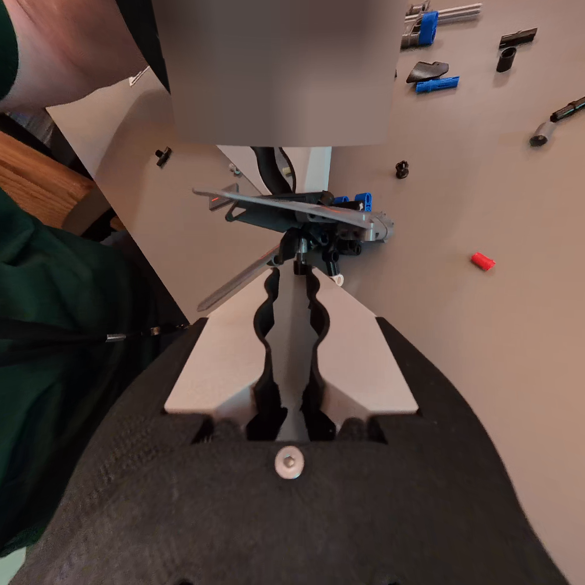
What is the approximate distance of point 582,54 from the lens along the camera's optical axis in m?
0.130

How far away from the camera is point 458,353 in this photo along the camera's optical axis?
125 millimetres

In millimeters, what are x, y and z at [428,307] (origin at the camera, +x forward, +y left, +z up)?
(135, -75, -8)

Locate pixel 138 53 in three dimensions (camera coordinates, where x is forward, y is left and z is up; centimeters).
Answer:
(24.8, 15.5, 24.1)

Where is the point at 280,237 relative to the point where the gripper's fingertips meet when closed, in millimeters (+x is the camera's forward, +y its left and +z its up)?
(38, 10, 28)

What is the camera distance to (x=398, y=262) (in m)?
0.148

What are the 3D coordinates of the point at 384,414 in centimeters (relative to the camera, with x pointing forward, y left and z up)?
(6.3, -2.3, -3.1)

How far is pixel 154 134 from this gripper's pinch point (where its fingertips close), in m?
0.303

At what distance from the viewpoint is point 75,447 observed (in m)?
0.221

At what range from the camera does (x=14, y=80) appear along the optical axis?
243 mm

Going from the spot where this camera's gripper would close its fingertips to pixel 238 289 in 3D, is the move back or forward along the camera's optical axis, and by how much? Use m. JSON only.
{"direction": "forward", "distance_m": 0.045}

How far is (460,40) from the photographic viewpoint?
0.530 feet

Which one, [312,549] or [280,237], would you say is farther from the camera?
[280,237]

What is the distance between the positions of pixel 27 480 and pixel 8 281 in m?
0.166

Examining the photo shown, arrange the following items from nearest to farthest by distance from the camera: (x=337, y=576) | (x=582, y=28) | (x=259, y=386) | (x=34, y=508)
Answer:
(x=337, y=576), (x=259, y=386), (x=582, y=28), (x=34, y=508)

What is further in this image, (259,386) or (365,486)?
(259,386)

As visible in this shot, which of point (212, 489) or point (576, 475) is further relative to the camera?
point (576, 475)

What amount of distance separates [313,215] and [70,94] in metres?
0.368

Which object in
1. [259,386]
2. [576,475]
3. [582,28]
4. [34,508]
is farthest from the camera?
[34,508]

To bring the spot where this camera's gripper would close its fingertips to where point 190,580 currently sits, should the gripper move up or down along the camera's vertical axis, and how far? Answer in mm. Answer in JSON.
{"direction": "down", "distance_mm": 58}

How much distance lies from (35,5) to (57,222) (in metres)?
0.600

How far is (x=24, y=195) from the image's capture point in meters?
0.591

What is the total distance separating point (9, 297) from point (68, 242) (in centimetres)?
10.1

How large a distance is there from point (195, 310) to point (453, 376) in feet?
0.616

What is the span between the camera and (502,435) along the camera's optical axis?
0.362 ft

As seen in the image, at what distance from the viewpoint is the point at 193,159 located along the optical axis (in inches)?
10.36

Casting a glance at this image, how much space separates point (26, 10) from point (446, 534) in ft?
1.436
